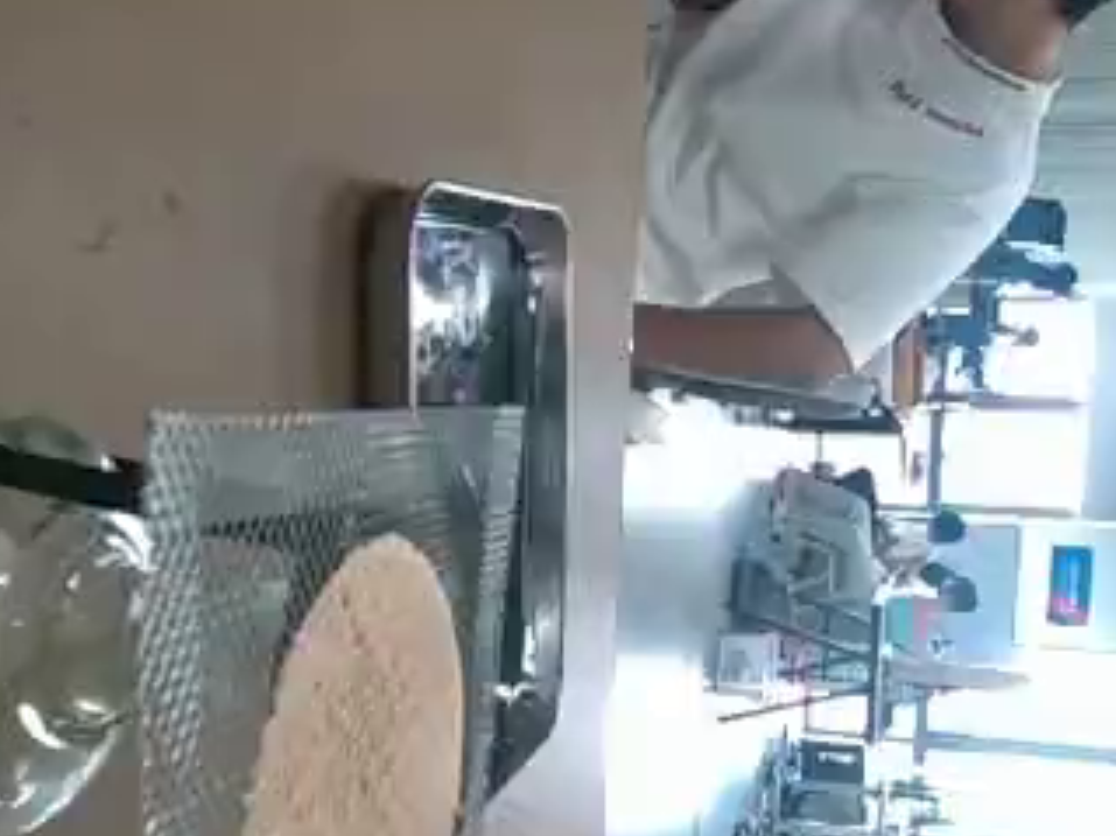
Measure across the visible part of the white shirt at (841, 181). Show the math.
Actual span ≈ 41.7 cm
Opposite edges: (737, 1), (918, 313)
Apparent span = √((918 - 737)² + (313 - 1)²) = 361 px
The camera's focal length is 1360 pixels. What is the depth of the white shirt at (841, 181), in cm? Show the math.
Distance from the camera = focal length · actual span / apparent span = 1360 · 41.7 / 361 = 157.1 cm
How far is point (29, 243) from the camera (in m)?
0.31
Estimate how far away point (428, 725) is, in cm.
22.0
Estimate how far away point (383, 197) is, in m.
0.50
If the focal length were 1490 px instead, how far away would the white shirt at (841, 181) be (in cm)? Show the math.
Distance from the camera = focal length · actual span / apparent span = 1490 · 41.7 / 361 = 172.1 cm
